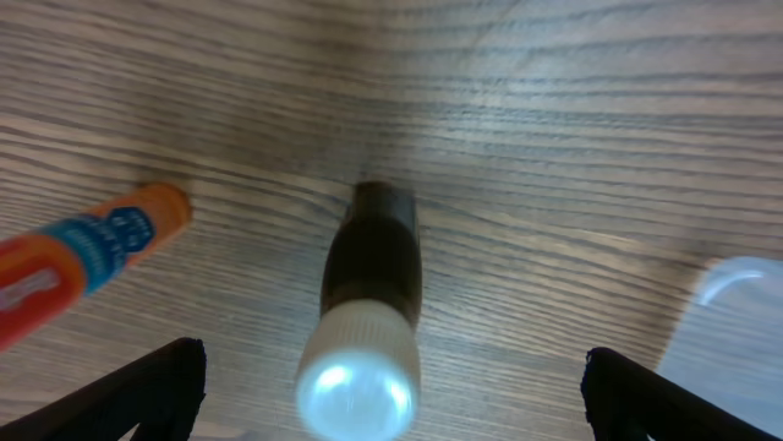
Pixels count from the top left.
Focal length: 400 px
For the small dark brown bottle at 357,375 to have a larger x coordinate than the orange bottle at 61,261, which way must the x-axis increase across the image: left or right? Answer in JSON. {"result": "right"}
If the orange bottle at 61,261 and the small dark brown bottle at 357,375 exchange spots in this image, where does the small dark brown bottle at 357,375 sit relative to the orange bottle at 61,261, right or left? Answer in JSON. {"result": "left"}
